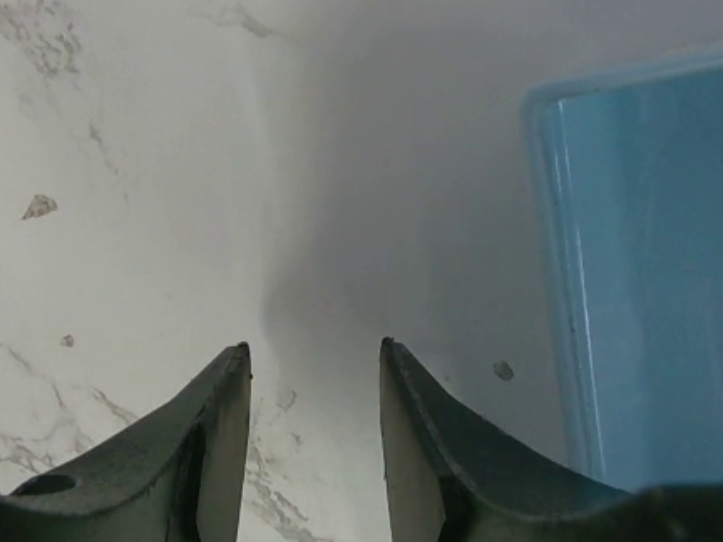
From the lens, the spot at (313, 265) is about 15.7 centimeters away.
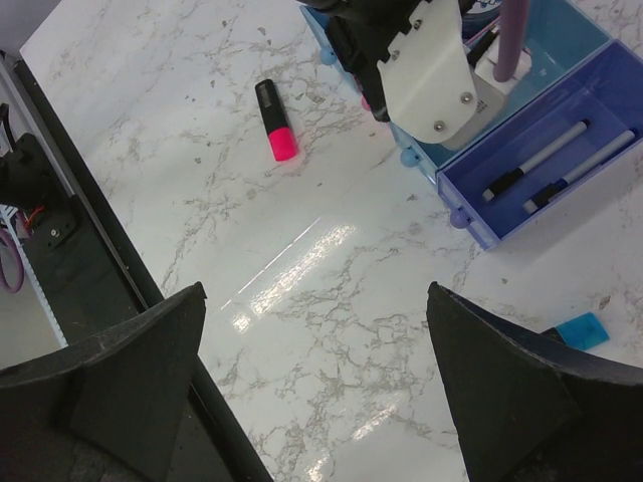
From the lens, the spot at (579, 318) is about 33.3 centimeters away.
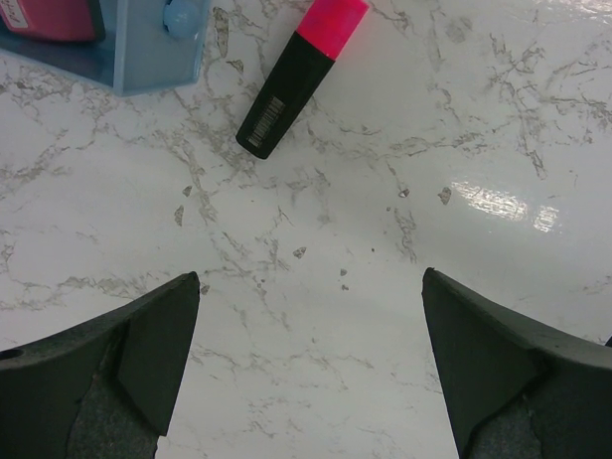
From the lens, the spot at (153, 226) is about 29.2 centimeters away.
